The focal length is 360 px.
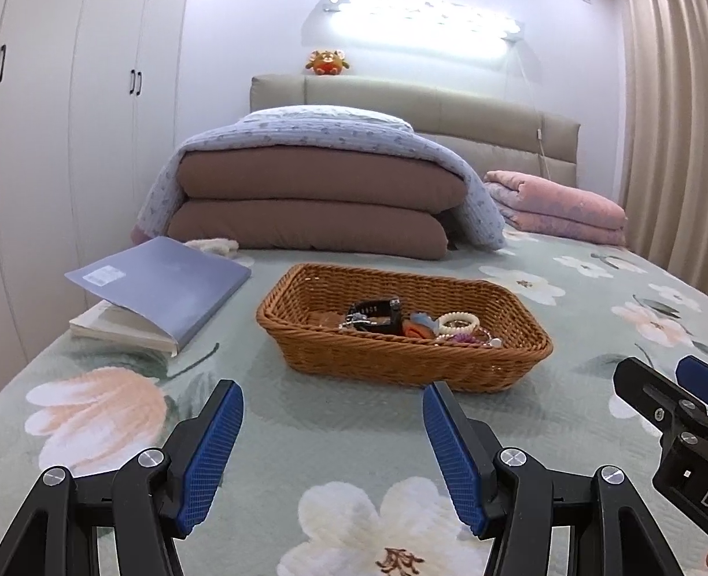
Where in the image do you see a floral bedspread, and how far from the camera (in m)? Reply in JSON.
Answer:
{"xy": [343, 436], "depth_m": 0.270}

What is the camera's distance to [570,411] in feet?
0.998

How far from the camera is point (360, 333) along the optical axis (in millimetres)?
300

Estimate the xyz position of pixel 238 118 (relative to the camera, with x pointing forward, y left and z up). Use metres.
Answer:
(1.769, 0.638, 0.950)

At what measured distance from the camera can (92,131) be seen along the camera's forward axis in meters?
1.033

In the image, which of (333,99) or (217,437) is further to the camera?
(333,99)

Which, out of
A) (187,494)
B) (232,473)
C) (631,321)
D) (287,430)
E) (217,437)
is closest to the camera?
(187,494)

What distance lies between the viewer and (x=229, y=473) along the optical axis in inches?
8.63

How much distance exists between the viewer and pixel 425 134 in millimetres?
1673

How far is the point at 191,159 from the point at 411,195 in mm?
470

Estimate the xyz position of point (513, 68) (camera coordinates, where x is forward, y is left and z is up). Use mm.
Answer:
(1687, -971, 1309)

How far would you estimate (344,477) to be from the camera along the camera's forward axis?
22.9 cm

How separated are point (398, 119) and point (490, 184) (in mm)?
611

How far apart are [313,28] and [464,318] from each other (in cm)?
192.5

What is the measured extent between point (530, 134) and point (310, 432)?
1989mm

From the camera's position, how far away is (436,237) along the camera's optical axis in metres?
0.758

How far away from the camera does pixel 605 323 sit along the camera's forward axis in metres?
0.513

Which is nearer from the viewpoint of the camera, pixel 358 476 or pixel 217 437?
pixel 217 437
